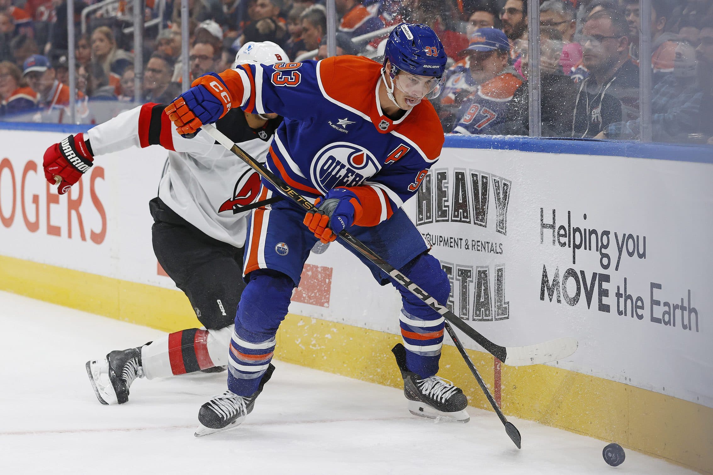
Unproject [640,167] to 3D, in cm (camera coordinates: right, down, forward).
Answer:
(79, -19, 460)

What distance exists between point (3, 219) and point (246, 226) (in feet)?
13.1

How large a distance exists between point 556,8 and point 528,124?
1.31 ft

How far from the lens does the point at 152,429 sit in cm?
503

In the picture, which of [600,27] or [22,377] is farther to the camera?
[22,377]

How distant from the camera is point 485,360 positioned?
18.1 feet

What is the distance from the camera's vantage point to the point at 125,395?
5.56 metres

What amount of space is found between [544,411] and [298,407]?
2.94 ft

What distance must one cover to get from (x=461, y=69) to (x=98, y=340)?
7.82 feet

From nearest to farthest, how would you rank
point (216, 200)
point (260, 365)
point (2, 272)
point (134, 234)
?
1. point (260, 365)
2. point (216, 200)
3. point (134, 234)
4. point (2, 272)

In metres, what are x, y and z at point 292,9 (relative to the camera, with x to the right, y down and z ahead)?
(-0.28, -1.00, 7.28)

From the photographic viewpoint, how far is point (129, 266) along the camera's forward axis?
8.23 metres

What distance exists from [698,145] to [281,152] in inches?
55.8

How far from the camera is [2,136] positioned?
9.52m

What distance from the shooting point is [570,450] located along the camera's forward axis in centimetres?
467

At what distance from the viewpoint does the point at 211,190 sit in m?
5.80

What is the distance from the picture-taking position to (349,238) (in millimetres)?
4781

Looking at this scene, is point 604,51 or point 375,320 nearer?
point 604,51

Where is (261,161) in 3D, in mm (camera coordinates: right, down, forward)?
(-323, -257, 5613)

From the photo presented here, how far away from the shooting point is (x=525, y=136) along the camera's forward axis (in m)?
5.44

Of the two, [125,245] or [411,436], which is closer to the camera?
[411,436]

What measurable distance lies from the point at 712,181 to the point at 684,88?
44 cm

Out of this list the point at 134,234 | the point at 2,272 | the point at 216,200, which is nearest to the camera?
the point at 216,200
